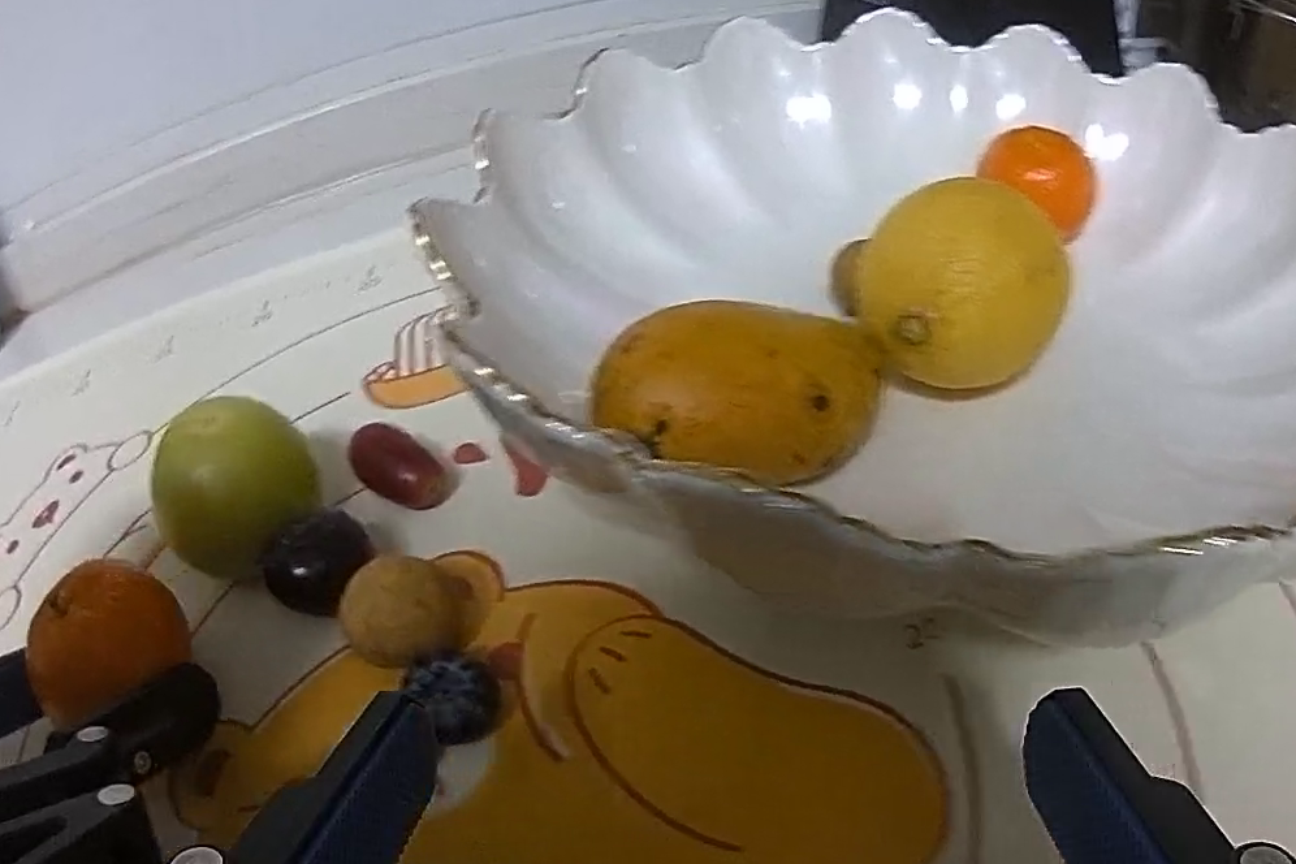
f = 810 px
> Moving the lemon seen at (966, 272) the greatest distance sideways to touch a side border, which border, right or left, would it touch?
A) right B) left
B)
> Which way should the camera pan to bring the lemon to the middle of the frame: left or right?
A) right B) left
A)
